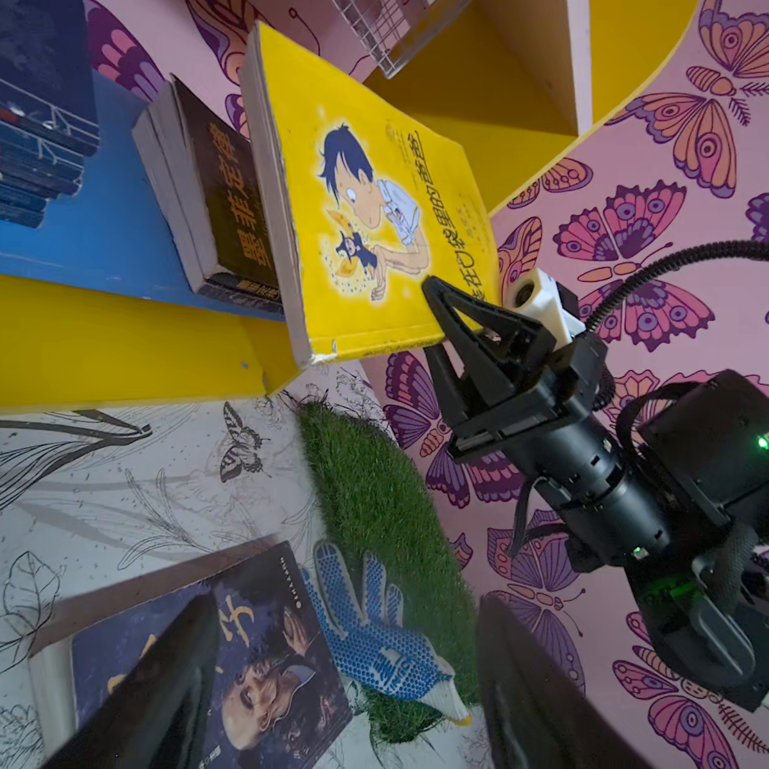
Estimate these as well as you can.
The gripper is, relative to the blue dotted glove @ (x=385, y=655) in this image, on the left.
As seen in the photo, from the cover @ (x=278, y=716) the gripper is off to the right.
